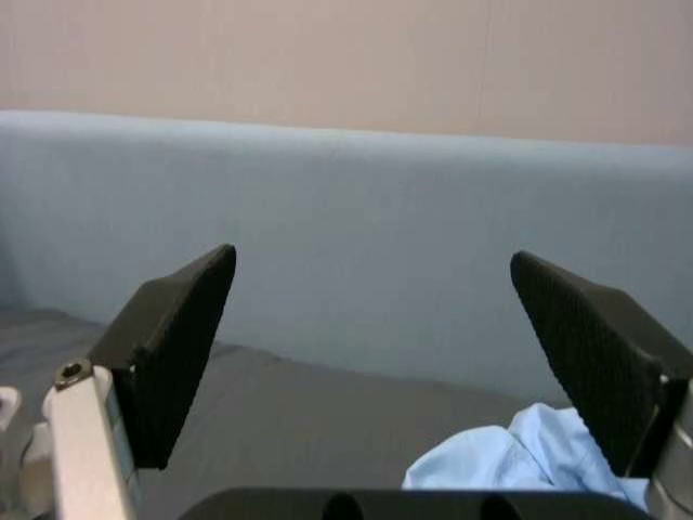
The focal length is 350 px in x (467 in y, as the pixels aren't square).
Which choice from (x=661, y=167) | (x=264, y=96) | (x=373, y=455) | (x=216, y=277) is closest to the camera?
(x=216, y=277)

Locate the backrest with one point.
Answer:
(368, 206)

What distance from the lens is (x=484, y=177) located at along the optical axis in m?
0.654

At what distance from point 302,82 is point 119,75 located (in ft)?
1.519

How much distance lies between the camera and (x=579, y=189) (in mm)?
630

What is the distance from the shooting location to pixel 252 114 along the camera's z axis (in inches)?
32.48

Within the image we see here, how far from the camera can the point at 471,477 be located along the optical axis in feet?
1.321

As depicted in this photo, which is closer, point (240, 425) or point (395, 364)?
point (240, 425)

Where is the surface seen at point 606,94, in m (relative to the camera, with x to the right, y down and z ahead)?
(0.534, -0.256, 0.708)

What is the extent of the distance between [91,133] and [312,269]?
0.548 metres

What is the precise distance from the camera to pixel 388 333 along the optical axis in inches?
28.18

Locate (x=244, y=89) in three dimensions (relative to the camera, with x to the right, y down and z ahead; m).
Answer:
(-0.232, -0.304, 0.818)

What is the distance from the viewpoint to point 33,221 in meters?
0.823

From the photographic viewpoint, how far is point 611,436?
83 millimetres

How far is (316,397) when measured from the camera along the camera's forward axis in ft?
1.983

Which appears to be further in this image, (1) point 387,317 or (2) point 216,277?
(1) point 387,317

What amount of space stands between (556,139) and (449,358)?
0.414m

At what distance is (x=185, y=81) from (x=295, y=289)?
1.538 ft
